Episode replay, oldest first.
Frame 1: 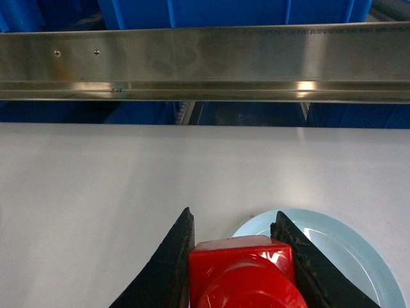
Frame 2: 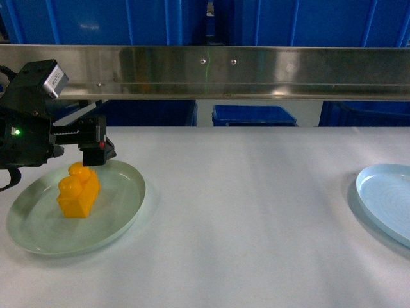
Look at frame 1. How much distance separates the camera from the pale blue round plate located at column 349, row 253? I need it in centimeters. 28.8 cm
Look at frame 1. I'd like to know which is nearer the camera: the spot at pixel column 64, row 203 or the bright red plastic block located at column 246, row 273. The bright red plastic block located at column 246, row 273
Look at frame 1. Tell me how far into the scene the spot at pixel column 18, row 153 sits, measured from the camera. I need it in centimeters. 44.1 cm
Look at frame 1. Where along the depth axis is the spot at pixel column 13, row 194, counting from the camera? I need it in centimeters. 38.4 cm
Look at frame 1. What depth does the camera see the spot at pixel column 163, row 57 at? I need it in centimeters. 32.8 cm
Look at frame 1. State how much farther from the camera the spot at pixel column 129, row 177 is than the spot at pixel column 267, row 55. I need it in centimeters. 7.7 cm
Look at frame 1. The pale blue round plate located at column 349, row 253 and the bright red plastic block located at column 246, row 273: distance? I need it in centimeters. 28.1 cm
